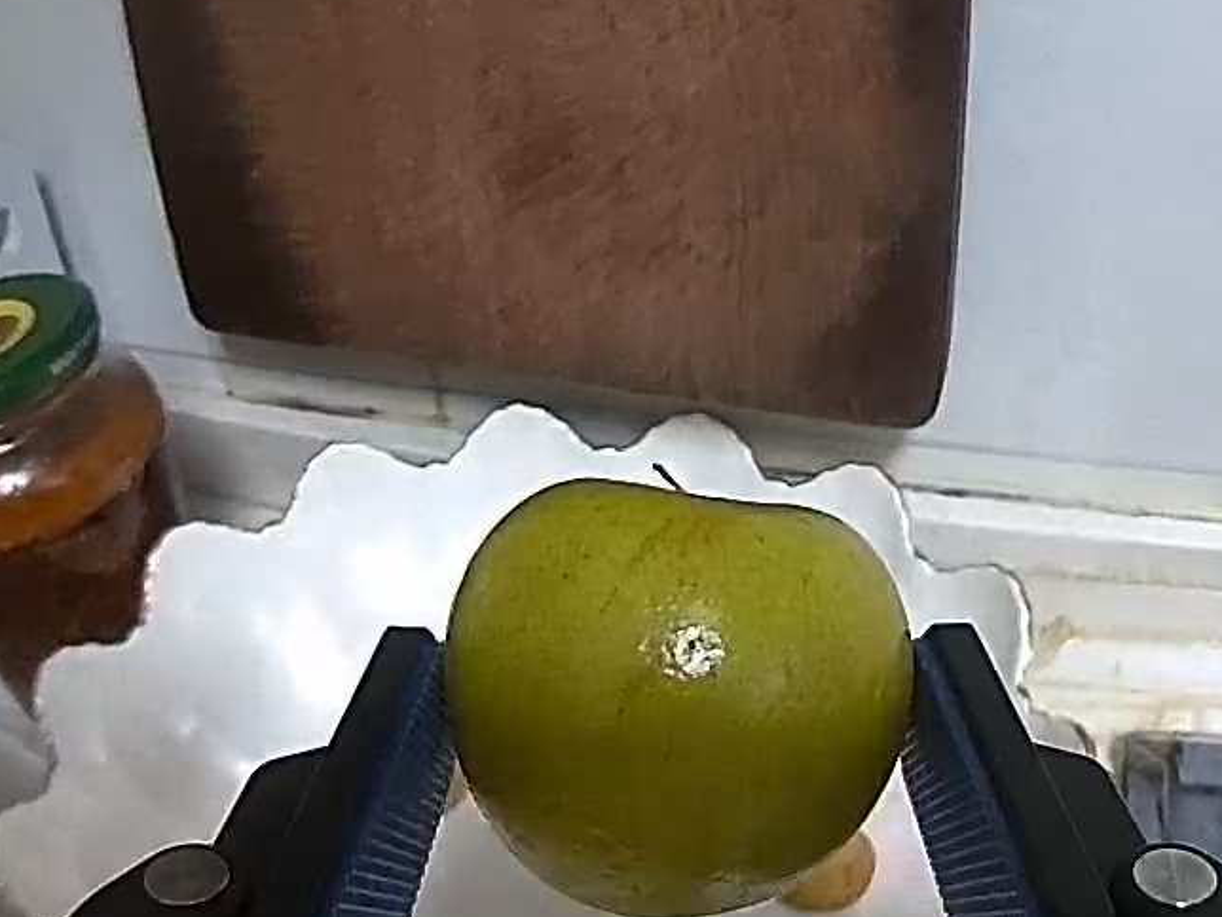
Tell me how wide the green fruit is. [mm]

45

